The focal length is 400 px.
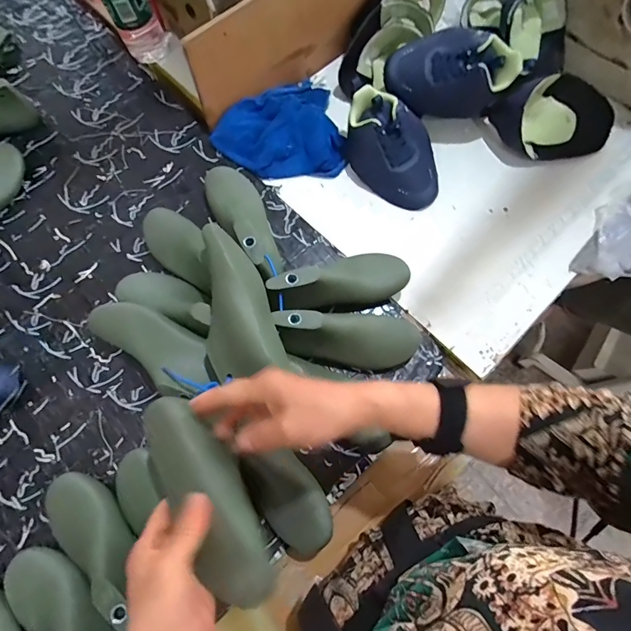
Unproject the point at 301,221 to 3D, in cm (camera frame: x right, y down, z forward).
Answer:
(-2.0, -13.6, 58.5)

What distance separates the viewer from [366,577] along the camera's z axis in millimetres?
365

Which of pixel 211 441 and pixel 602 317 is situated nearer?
pixel 211 441

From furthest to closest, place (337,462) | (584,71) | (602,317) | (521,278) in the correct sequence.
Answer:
(602,317)
(584,71)
(521,278)
(337,462)

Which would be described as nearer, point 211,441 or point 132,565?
point 132,565

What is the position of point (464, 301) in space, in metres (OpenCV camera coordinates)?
(0.210, -0.020, 0.566)

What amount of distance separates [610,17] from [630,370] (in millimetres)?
977

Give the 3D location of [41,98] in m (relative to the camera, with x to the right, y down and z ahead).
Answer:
(-0.441, -0.349, 0.649)

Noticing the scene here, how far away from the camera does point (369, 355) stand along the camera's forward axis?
493mm

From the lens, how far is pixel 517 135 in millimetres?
623

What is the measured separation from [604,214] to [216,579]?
696mm

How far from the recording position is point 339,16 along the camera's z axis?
663mm

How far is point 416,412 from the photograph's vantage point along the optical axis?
1.023ft

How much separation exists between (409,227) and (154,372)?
40.3 cm

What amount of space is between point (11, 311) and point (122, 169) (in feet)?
0.84

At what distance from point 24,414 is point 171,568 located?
13.15 inches

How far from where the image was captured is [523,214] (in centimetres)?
61.9

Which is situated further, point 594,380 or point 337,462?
point 594,380

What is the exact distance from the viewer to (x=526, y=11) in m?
0.65

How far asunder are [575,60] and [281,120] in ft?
1.76

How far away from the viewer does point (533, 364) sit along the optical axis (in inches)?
52.07

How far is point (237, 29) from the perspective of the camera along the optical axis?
21.07 inches

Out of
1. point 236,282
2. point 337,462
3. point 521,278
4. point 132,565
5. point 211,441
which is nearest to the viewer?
point 132,565
